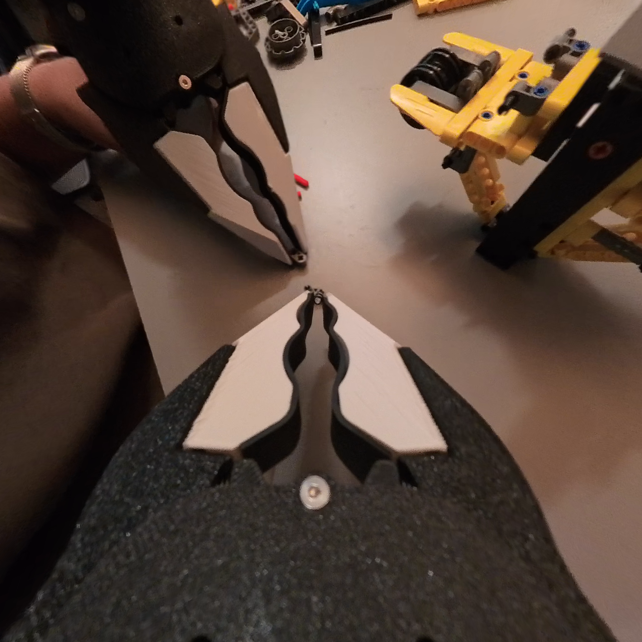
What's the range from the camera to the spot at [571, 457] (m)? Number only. 0.154
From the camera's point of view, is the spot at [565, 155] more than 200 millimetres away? Nope.
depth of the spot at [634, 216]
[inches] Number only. 4.4
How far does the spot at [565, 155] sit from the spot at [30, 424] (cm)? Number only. 30.3
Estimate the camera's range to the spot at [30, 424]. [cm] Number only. 15.6
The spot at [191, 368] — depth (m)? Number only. 0.195
